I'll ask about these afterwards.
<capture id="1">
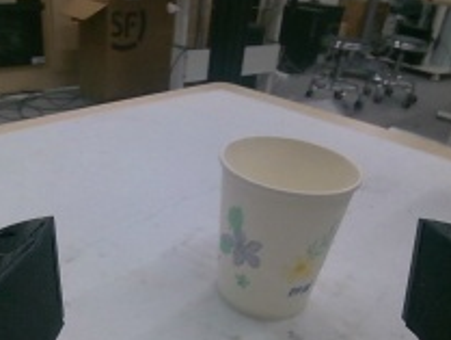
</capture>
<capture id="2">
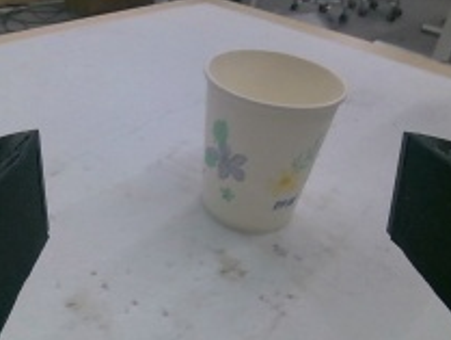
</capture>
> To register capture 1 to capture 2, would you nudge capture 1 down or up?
up
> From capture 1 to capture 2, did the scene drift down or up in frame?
up
